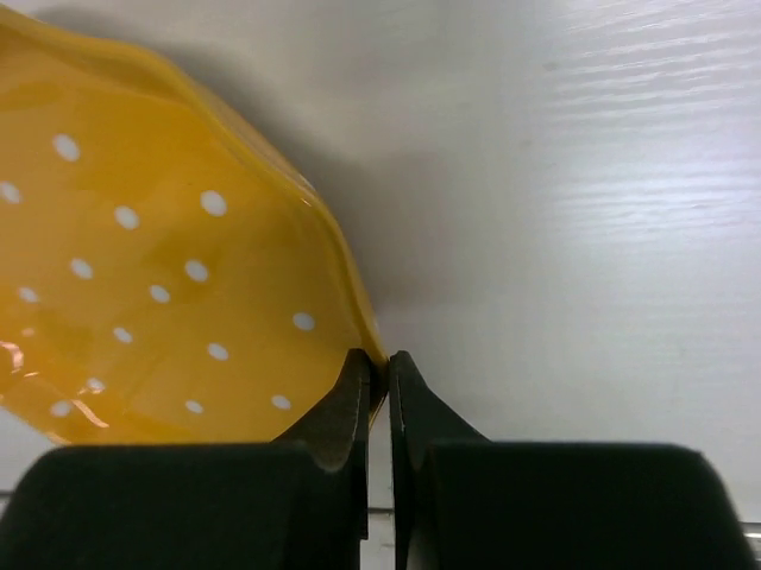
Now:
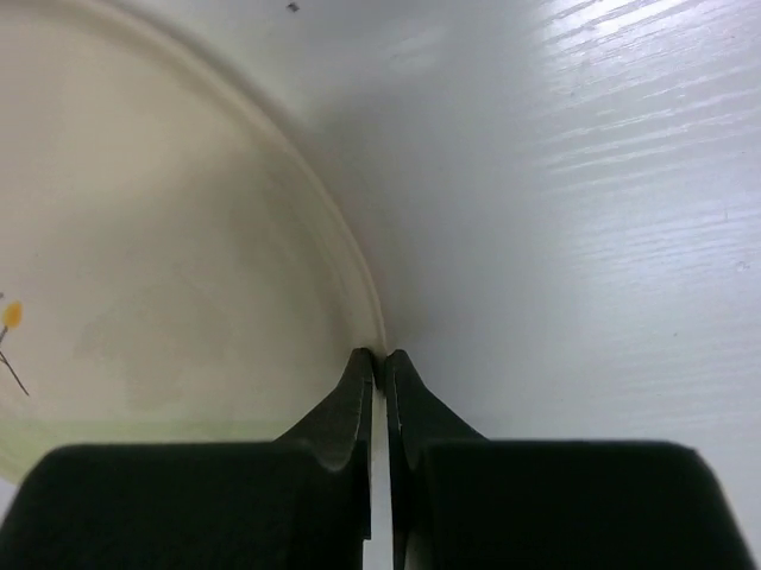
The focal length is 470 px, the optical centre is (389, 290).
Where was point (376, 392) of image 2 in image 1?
on the gripper
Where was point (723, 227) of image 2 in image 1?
out of view
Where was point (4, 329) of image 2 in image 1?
out of view
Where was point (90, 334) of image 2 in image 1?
out of view
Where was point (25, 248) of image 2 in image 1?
out of view
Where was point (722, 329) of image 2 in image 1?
out of view
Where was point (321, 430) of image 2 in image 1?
on the gripper
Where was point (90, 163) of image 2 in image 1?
out of view
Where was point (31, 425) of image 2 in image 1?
out of view
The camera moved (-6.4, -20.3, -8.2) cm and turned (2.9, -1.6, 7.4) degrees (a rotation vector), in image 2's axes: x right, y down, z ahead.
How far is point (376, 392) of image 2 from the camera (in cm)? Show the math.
Same point in image 1: it moves with the camera, so can't triangulate
Depth by eye ≈ 10.4 cm
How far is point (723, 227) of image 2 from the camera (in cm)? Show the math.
Same point in image 1: out of view, so can't triangulate
Depth by eye ≈ 12.0 cm
